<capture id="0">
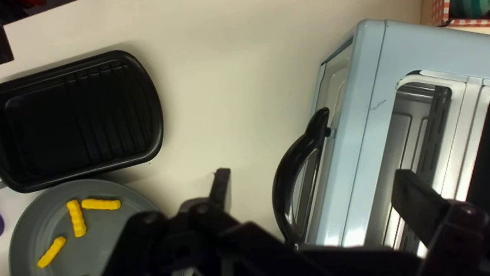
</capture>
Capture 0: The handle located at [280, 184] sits 0.251m from the camera.
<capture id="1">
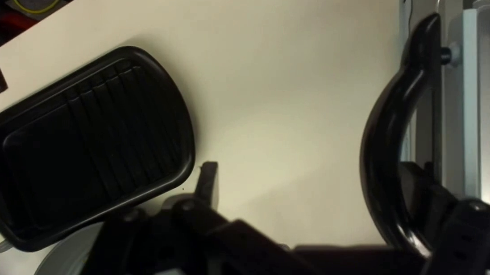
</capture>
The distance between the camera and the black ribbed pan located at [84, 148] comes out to 0.372m.
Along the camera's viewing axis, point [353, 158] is 0.328m out.
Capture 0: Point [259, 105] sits 0.427m from the camera.
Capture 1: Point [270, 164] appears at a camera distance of 0.342m.
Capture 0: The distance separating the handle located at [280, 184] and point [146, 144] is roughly 0.258m.
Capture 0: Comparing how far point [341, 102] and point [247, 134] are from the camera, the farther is point [247, 134].
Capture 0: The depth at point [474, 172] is 0.248m.
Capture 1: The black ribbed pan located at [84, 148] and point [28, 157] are 0.074m apart.
